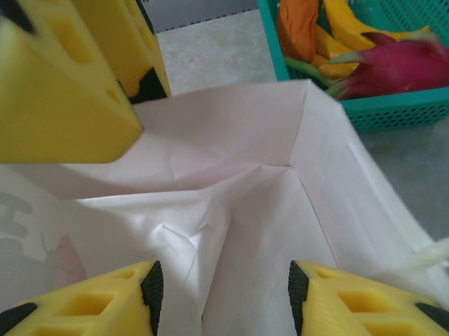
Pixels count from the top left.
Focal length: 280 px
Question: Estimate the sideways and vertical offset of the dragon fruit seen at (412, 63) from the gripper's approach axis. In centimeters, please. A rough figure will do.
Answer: Right 21cm / up 5cm

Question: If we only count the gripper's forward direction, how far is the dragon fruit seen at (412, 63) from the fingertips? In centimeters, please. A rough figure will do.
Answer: Approximately 26cm

